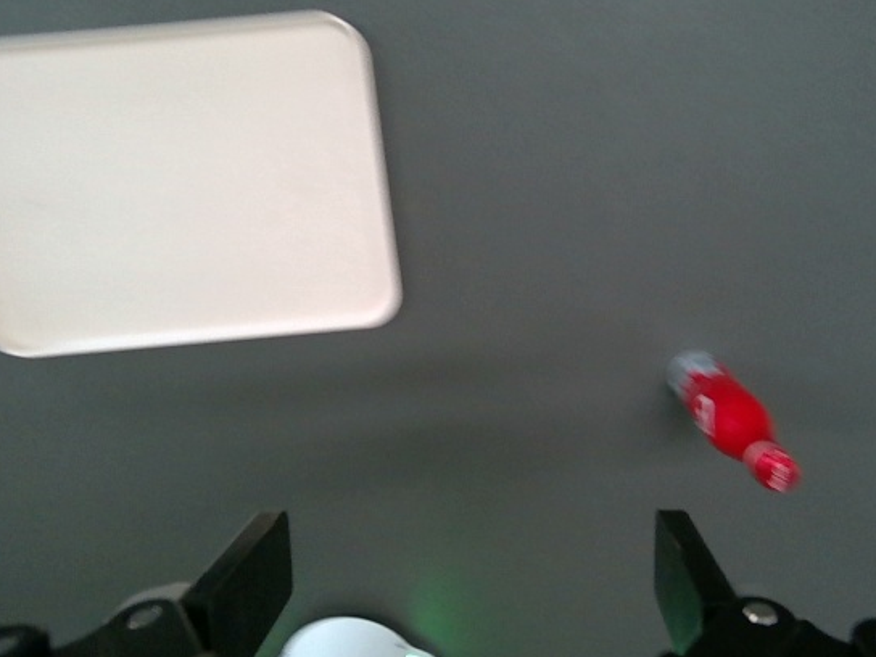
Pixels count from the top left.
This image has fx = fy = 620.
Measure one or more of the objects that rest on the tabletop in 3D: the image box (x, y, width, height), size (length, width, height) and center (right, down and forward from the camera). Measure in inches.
red bottle: [668, 351, 132, 142]; [1.6, 1.6, 7.3]; [9.1, 2.5, 19.3] in

